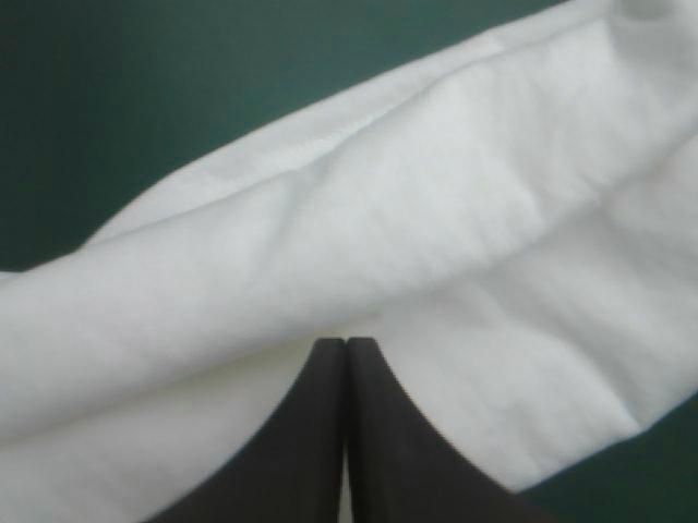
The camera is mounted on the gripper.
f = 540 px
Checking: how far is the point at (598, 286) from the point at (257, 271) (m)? 0.106
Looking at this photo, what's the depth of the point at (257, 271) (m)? 0.140
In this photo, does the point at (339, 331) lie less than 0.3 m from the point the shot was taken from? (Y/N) Y.
